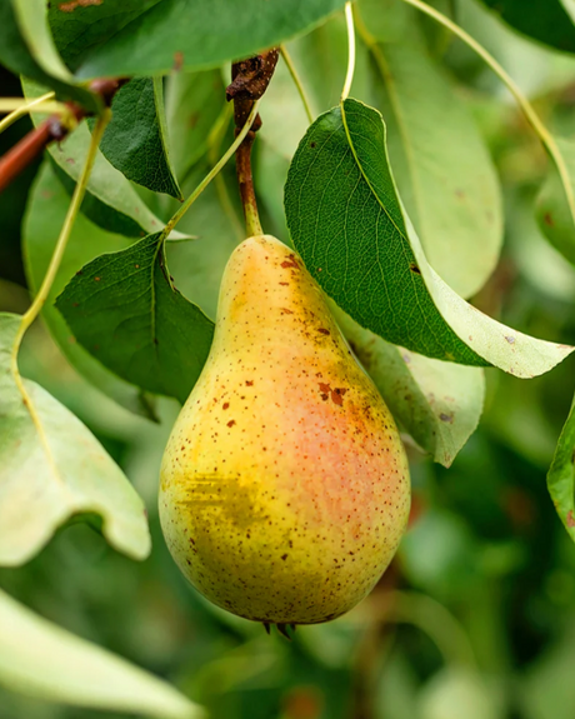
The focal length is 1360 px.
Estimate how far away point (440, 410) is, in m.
0.344
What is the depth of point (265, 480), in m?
0.306
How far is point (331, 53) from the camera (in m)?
0.473
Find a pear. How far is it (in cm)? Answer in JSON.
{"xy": [284, 457], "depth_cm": 30.7}
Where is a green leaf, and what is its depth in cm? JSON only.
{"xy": [73, 260], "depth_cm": 44.4}
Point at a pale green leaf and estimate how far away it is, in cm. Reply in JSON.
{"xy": [421, 392], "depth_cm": 34.8}
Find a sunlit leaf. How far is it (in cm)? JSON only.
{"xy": [139, 319], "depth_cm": 36.1}
